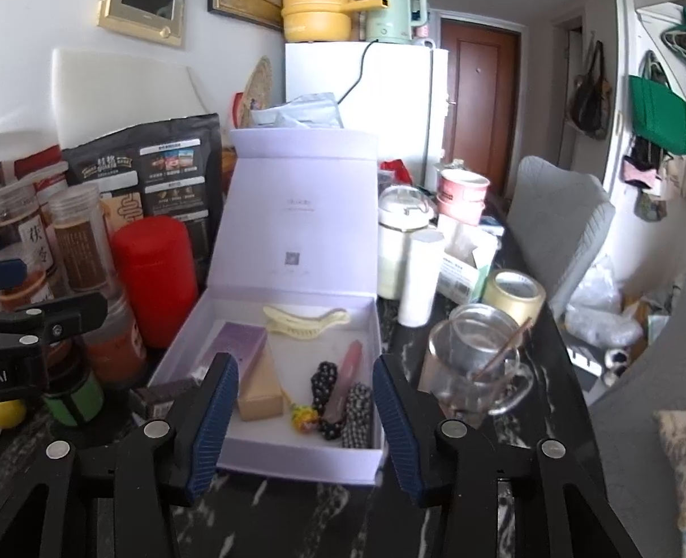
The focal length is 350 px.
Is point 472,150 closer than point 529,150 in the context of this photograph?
No

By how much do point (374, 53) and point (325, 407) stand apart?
972mm

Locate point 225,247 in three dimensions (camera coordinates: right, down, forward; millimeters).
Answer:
(-160, -43, 458)

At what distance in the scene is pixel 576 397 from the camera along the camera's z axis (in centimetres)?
36.7

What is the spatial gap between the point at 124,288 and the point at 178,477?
333 mm

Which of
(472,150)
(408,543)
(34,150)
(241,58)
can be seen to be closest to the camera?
(408,543)

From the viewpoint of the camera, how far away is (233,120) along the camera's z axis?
0.855 metres

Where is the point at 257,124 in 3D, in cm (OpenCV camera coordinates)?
(-17.7, -32.8, 67.3)

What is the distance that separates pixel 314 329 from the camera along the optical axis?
1.466 ft

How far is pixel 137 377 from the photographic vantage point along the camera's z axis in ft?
1.151

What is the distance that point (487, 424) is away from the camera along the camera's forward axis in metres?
0.341

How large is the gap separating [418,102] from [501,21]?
3054 millimetres

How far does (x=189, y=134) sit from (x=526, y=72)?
12.238ft

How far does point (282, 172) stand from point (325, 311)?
22.2cm

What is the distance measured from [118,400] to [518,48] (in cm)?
416.7

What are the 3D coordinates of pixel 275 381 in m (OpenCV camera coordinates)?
(-0.066, 0.103, 0.332)

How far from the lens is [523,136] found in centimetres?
305.3

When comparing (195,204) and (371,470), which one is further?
(195,204)

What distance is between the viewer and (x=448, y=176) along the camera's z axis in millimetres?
547

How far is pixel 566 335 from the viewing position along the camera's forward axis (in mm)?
1444

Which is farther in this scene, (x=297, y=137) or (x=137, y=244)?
(x=297, y=137)

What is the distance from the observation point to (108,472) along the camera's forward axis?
0.199 ft

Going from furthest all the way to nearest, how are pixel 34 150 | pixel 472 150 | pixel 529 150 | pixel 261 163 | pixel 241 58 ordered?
pixel 472 150
pixel 529 150
pixel 241 58
pixel 261 163
pixel 34 150
